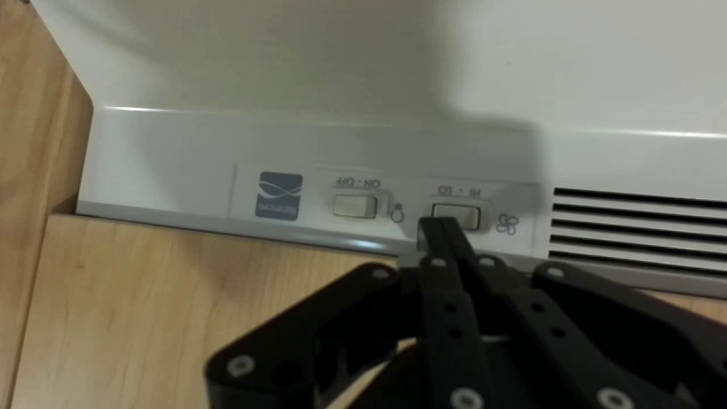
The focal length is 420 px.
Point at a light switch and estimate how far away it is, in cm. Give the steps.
Position in the image: (355, 205)
Edge pixels: (334, 204), (376, 208)
Size in the image = √((376 − 334)² + (208 − 204)²) = 42 px
Real size ≈ 2.0 cm
Distance from the camera = focal length × real size / size in the image = 420 × 2.0 / 42 = 20.0 cm
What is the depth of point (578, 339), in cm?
8.6
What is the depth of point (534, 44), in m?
0.144
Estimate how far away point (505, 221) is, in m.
0.179
